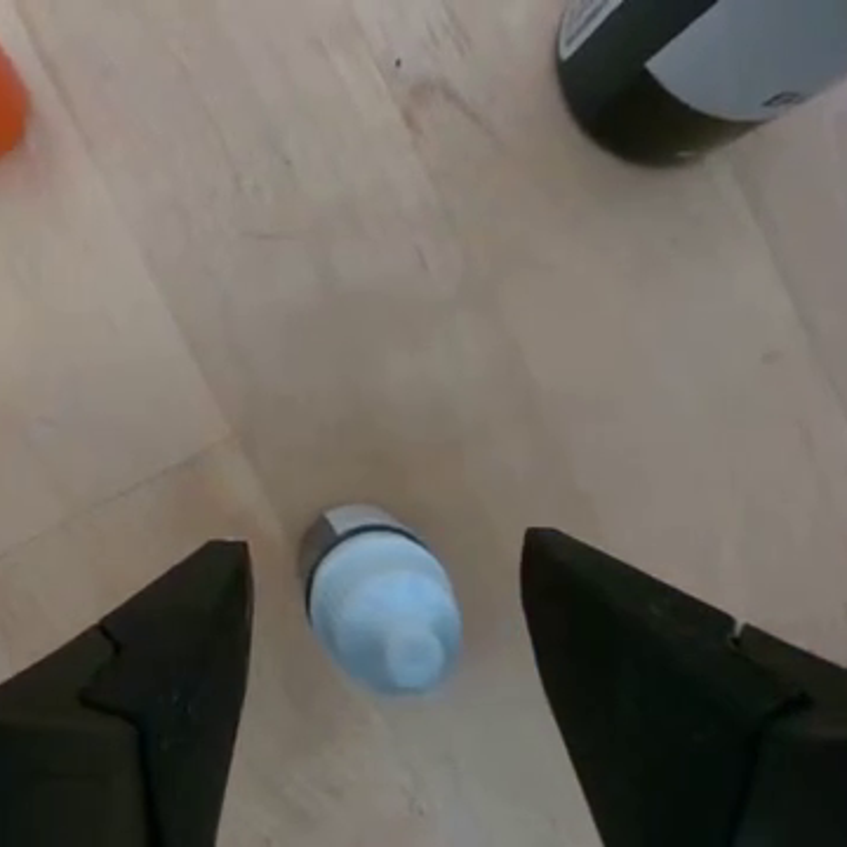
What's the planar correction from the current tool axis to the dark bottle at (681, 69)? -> right 3.5 centimetres, up 6.4 centimetres
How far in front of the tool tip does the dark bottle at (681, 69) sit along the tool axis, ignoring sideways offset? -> 0.9 centimetres
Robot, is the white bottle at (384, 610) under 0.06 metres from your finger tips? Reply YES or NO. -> YES
